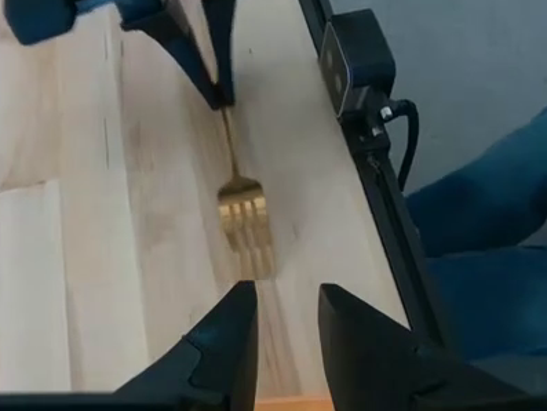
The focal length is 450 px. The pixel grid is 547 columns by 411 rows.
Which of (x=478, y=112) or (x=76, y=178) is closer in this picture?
(x=76, y=178)

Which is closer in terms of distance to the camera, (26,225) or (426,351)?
(426,351)

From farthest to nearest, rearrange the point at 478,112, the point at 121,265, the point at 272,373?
the point at 478,112 → the point at 121,265 → the point at 272,373

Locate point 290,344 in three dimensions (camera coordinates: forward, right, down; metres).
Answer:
(0.234, 0.008, 0.073)

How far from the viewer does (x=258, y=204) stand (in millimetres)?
253

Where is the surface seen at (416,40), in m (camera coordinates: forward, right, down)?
(1.169, 0.362, -0.417)

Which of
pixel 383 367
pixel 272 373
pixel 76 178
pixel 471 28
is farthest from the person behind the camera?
pixel 471 28

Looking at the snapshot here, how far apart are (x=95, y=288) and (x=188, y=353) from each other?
20.9cm

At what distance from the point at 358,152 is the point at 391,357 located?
0.695 feet

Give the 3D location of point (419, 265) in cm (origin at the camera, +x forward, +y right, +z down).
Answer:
(24.4, 7.8, 3.3)

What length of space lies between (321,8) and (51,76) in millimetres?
199

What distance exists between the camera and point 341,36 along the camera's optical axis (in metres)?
0.241

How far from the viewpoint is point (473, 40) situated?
115.5cm

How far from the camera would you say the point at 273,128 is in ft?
0.937

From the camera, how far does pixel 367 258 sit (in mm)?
249

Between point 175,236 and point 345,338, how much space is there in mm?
195

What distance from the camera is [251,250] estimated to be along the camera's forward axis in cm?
25.5

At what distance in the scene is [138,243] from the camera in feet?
0.865

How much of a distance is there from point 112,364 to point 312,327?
0.366ft

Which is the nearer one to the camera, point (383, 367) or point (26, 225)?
point (383, 367)

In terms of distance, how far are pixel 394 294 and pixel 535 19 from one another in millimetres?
1205

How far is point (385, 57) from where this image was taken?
23.3 cm

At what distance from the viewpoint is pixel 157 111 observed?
0.299m
